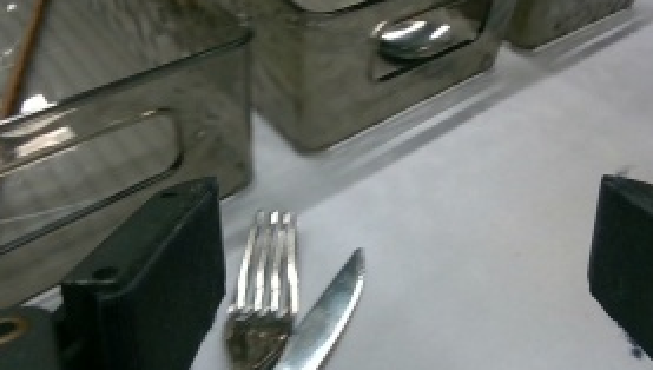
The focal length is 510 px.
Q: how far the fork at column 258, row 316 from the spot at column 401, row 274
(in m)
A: Roughly 0.059 m in a straight line.
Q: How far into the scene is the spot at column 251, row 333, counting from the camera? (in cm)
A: Close to 18.6 cm.
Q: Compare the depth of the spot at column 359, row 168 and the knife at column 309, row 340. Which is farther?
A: The spot at column 359, row 168 is more distant.
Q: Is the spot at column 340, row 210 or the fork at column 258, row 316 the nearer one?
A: The fork at column 258, row 316, by the look of it.
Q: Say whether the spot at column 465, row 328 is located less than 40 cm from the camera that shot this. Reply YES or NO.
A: YES.
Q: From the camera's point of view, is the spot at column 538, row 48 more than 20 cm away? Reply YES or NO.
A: YES.
